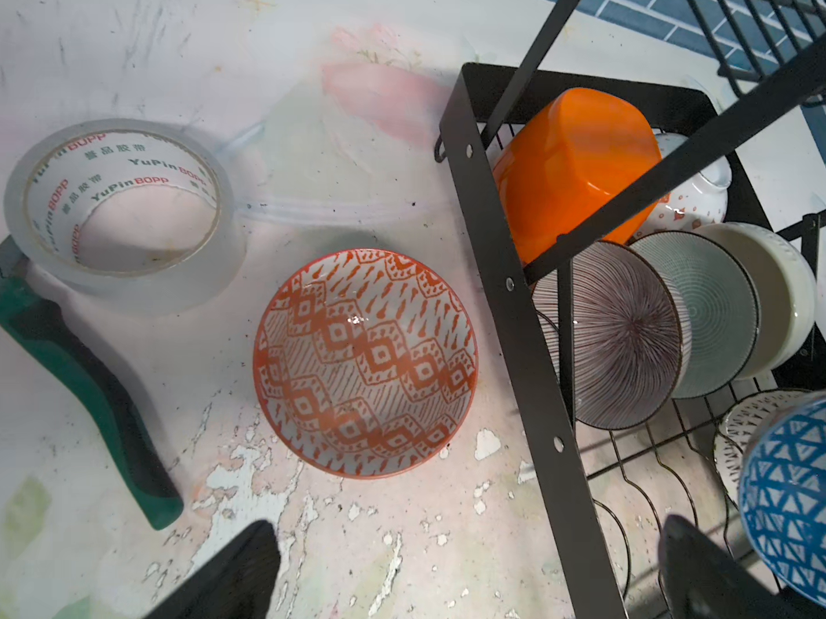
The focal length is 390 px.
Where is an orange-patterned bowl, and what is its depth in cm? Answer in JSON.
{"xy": [365, 362], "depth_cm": 25.4}
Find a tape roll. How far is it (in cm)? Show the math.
Pixel: (102, 157)
Edge pixels: (82, 292), (178, 132)
Apparent size = sqrt((178 - 82)^2 + (292 - 132)^2) = 187 px
Real size: about 9.3 cm
Depth = focal length * real size / apparent size = 390 * 9.3 / 187 = 19.4 cm
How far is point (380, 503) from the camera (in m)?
0.241
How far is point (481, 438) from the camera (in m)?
0.275
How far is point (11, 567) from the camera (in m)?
0.178
